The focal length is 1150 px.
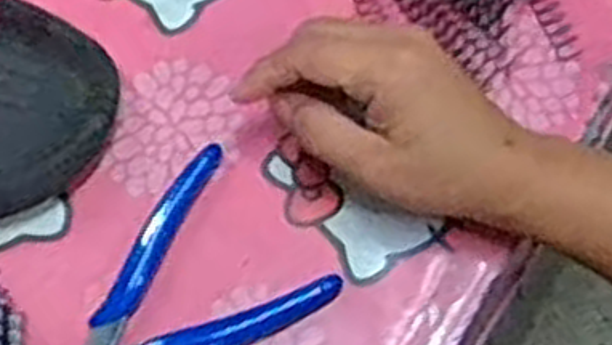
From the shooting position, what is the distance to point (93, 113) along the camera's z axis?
1.710ft

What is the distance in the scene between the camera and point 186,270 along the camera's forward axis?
1.643ft

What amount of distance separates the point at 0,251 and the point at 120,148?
0.07m

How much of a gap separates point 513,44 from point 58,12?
21.5cm

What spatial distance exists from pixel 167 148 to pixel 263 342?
9.9 centimetres

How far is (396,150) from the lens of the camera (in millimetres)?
455

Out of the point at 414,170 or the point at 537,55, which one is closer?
the point at 414,170

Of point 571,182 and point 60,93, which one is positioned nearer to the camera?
point 571,182

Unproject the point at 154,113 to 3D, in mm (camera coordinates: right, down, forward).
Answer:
(-69, -27, 528)

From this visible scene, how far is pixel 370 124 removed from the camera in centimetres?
46.3

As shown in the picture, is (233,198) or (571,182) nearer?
(571,182)

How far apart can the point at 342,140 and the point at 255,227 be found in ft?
0.22

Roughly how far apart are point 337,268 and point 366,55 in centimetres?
10.2

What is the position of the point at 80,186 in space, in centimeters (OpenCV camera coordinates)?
(-10.0, 0.6, 51.7)

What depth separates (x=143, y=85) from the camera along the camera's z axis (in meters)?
0.53

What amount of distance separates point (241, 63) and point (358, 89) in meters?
0.10

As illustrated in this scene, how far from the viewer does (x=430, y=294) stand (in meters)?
0.50

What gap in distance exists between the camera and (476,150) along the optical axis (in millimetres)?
458

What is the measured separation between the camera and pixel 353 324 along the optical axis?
49.4 centimetres

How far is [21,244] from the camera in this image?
20.00 inches

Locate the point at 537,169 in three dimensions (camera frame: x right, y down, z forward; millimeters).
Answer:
(93, -1, 464)
